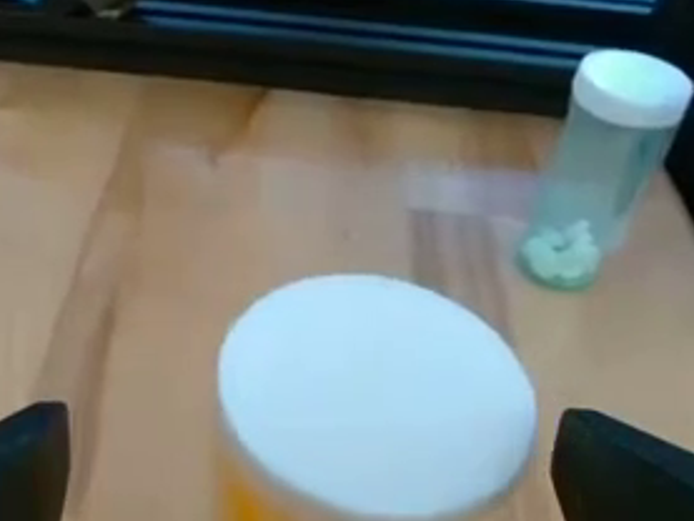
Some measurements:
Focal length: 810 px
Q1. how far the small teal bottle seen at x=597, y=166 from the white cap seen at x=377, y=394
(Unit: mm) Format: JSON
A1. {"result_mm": 125}

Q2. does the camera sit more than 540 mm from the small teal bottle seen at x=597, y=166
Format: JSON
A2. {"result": false}

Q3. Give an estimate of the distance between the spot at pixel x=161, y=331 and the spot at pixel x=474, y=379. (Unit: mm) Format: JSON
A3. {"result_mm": 107}

